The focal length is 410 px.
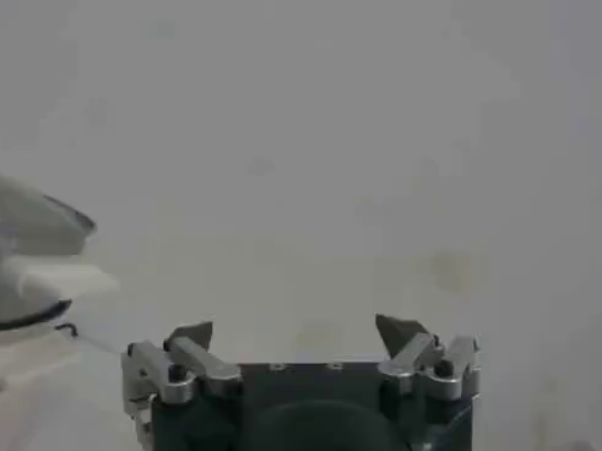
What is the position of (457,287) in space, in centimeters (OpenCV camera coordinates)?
(23.2, 9.2, 61.4)

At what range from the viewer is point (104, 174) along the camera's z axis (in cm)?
65.4

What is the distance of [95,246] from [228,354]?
0.28 meters

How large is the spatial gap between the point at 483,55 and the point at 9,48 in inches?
30.08

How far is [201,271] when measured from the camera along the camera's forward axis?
0.62 meters

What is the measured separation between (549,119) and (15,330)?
2.181ft

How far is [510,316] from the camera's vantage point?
2.022ft

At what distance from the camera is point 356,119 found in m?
0.60

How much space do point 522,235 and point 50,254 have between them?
1.954 ft

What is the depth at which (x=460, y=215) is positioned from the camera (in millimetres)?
604

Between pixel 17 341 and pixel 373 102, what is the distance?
0.51 m

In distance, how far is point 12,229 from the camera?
9.48 inches

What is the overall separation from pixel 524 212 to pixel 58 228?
0.59 meters

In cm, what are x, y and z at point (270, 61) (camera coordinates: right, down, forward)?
(-4.7, -24.2, 60.5)

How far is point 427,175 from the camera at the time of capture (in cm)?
60.1

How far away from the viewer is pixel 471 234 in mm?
606

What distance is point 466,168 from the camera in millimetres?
596

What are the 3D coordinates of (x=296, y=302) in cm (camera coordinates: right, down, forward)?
(-0.9, 11.8, 62.2)
